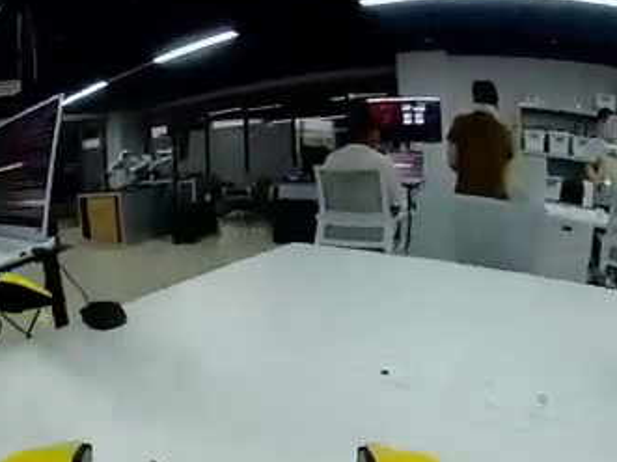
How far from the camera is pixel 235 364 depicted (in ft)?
1.577

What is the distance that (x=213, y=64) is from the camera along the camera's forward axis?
5.251 m

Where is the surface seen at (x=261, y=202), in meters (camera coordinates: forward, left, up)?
(5.242, 0.613, 0.387)

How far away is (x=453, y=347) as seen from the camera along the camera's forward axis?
1.742 ft

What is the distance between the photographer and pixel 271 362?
0.490 m

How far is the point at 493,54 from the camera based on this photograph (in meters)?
4.558

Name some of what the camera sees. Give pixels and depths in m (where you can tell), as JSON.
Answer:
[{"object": "table", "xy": [444, 364], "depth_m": 0.486}, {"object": "stand", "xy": [58, 287]}]

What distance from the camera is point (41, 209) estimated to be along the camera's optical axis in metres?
0.517

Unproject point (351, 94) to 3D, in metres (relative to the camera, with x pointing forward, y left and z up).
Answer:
(5.319, -0.666, 1.916)

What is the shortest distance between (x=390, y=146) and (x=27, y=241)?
3.088m

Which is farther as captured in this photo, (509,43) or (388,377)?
(509,43)

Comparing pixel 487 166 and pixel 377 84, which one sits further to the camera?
pixel 377 84

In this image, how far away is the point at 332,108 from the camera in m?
5.381

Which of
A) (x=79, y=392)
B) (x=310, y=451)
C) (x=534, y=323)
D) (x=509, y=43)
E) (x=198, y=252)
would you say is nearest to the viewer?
(x=310, y=451)

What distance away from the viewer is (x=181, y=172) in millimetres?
5301

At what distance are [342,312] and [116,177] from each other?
4897mm

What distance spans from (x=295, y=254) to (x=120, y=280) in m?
2.627

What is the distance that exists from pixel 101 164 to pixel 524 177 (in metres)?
4.949
